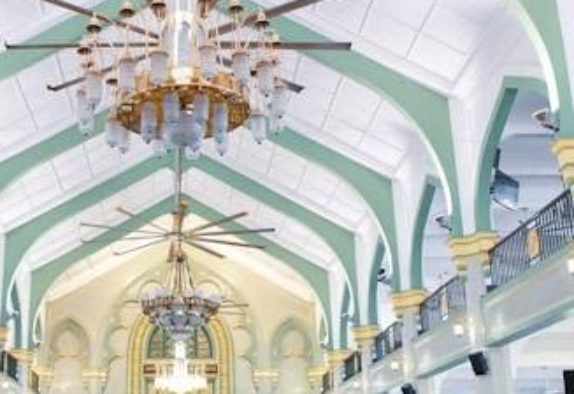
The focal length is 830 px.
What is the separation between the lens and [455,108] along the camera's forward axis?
11.9 meters

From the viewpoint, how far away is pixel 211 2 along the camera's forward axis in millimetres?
6530

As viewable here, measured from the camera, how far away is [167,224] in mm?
22180

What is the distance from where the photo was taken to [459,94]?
11781 millimetres

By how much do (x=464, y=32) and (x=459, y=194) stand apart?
2.17 m

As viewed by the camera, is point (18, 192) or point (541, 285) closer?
point (541, 285)

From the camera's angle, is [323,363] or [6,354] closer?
[6,354]

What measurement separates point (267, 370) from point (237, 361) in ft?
3.12

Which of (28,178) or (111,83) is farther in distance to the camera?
(28,178)

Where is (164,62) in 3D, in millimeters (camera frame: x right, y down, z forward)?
(-902, -986, 6050)

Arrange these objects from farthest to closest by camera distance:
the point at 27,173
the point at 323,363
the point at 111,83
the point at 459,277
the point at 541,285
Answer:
the point at 323,363 > the point at 27,173 > the point at 459,277 > the point at 541,285 > the point at 111,83

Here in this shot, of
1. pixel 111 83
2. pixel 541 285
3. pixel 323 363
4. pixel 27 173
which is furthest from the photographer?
pixel 323 363

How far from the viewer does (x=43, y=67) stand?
12.5 m

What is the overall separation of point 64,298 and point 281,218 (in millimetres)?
7912

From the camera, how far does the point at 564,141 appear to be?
8.21 metres

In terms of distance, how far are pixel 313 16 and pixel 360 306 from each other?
7.76m

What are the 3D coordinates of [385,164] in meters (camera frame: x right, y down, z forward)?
(1.70, -0.56, 14.91)

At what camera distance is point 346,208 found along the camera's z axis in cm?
1760

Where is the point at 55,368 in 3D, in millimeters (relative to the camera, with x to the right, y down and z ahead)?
(-6717, 4984, 23376)

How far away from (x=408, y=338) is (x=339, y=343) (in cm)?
632

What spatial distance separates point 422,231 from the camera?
567 inches

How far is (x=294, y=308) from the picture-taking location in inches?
960

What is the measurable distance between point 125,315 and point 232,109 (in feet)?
60.0
